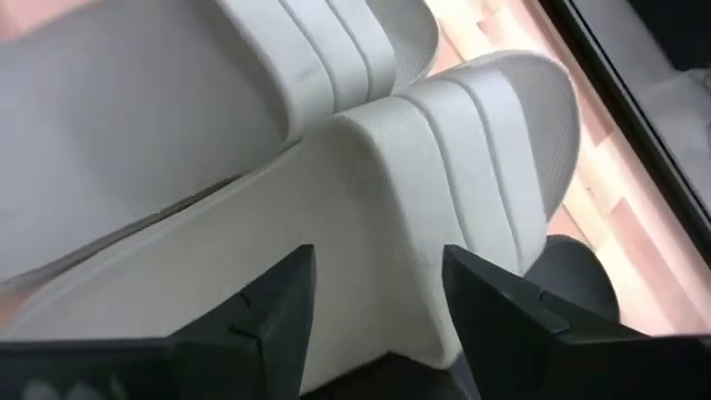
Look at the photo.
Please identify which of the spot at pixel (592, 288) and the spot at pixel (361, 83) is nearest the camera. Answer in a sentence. The spot at pixel (361, 83) is closer.
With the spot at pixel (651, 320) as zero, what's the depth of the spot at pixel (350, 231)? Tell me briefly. Approximately -21.0cm.
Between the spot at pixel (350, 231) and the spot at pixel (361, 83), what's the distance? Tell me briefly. approx 6.4cm
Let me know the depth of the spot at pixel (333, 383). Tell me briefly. 13.6cm or so.
